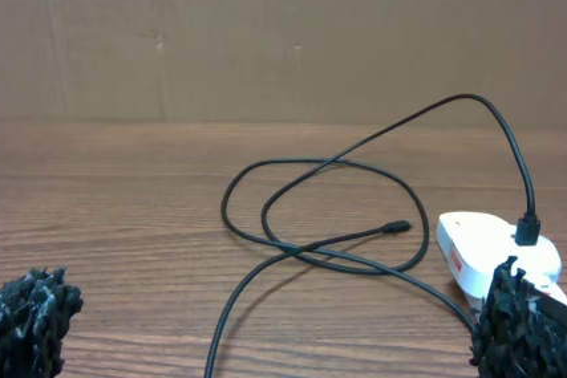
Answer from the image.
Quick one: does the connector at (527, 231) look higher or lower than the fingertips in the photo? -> Higher.
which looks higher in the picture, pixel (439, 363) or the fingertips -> The fingertips.
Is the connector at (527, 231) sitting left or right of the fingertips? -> Right.
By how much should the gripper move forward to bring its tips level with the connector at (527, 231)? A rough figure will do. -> 7 in.
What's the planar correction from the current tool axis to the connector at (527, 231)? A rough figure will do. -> Right by 7 in, down by 4 in.
